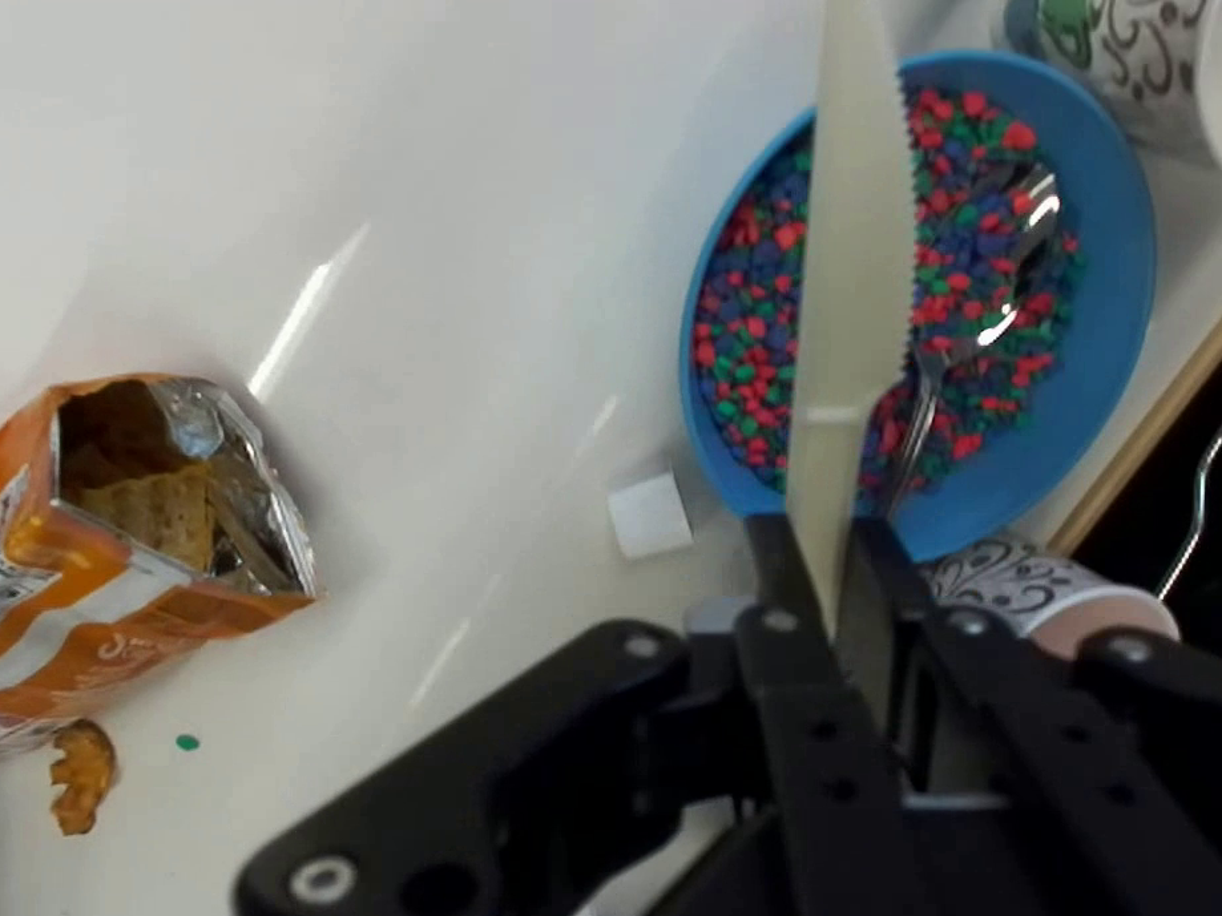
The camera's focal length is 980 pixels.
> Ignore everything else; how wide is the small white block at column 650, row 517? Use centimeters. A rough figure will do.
Around 3 cm across.
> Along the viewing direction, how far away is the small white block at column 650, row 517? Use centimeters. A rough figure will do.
I'd say 38 cm.
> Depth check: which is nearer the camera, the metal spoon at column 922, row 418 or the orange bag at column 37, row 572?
The orange bag is closer to the camera.
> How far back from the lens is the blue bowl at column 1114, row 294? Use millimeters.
The depth is 321 mm.
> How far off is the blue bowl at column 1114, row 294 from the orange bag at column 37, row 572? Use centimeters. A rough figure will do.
About 33 cm.
